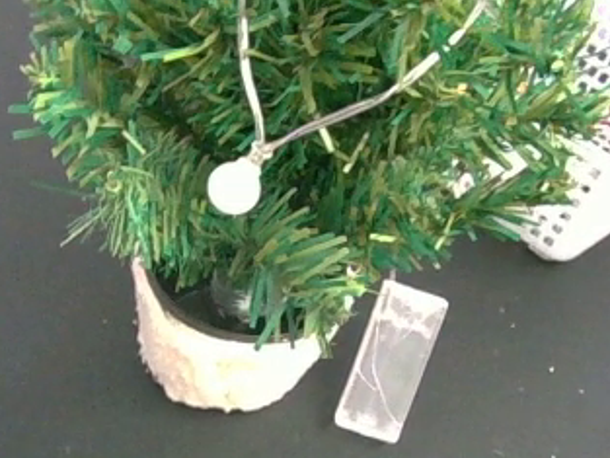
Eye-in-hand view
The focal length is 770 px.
[INFO] lens-to-white ball at 236,180 distance: 22.2 cm
[INFO] required jaw opening for the white ball at 236,180: 1.5 cm
[INFO] camera depth of the white pot at 205,367: 33.9 cm
[INFO] true distance the white ball at 236,180 to the white pot at 205,367: 13.3 cm
